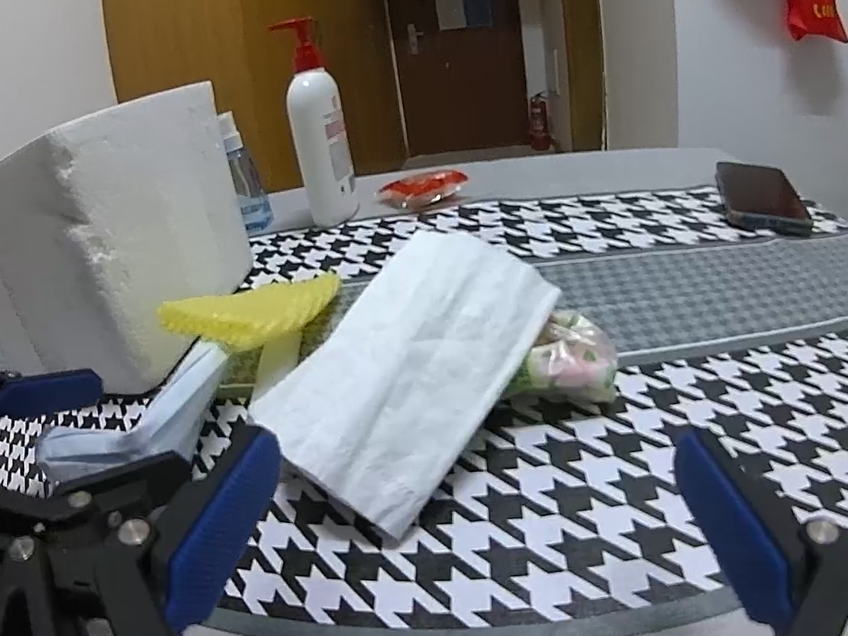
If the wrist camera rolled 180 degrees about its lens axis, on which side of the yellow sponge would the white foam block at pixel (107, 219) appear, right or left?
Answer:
right
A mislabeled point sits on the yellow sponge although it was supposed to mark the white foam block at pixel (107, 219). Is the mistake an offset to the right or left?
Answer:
right
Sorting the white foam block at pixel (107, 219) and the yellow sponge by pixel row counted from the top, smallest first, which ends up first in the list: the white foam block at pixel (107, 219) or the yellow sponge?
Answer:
the white foam block
